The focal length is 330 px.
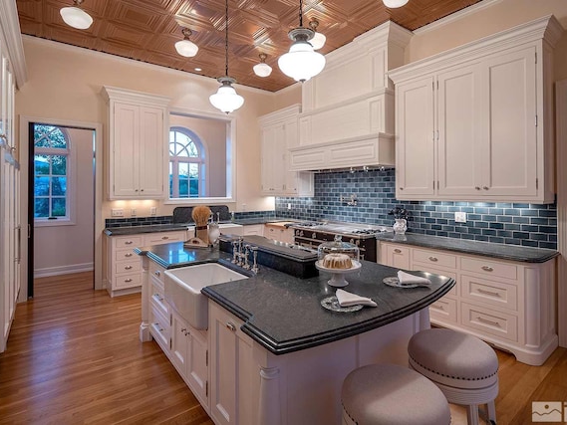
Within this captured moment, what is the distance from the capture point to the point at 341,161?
4.21m

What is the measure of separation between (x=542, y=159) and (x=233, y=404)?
2.91m

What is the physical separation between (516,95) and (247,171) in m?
4.38

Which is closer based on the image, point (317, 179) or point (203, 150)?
point (317, 179)

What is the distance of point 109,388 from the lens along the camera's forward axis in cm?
241

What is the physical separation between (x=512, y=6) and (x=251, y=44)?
2.92 metres

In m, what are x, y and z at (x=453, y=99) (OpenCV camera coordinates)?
(1.68, -1.12, 3.19)

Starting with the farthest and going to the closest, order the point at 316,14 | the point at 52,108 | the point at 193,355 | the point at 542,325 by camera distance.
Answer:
the point at 52,108 > the point at 316,14 > the point at 542,325 > the point at 193,355

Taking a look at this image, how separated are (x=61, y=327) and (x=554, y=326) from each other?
4.74m

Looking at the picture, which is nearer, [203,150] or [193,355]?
[193,355]

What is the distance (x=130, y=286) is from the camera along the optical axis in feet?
15.1

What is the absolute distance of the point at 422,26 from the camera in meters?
3.81

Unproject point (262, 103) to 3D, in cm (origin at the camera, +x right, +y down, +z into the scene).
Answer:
(-39, -209, 631)

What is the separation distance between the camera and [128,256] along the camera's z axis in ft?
15.0

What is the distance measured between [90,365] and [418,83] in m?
4.06

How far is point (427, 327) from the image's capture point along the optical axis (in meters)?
1.99

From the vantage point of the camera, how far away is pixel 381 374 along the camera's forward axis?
1.37 metres

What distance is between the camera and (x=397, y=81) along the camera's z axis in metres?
3.68

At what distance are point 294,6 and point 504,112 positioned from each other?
2.32 meters

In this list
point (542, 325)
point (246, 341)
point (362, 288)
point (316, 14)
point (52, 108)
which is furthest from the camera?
point (52, 108)

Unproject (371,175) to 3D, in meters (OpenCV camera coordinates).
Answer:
(1.21, -0.51, 4.48)

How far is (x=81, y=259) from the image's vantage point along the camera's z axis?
6.04 metres

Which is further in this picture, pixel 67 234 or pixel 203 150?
pixel 203 150
